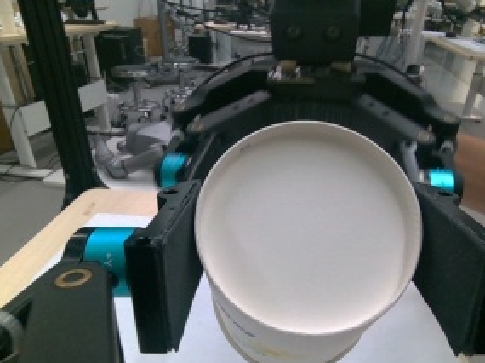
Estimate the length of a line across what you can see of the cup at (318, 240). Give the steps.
True size ≈ 4.8 cm
Opposite edges: (205, 272), (419, 213)
Size in pixels = √((419 − 205)² + (272 − 213)²) = 222 px
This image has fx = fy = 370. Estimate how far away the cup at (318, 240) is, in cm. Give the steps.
Depth = focal length × true size ÷ size in pixels = 370 × 4.8 ÷ 222 = 8.0 cm
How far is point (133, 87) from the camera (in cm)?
289.8
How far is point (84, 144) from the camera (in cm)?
128.8
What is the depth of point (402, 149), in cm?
15.8
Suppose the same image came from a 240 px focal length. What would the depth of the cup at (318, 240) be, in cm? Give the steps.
Depth = focal length × true size ÷ size in pixels = 240 × 4.8 ÷ 222 = 5.2 cm
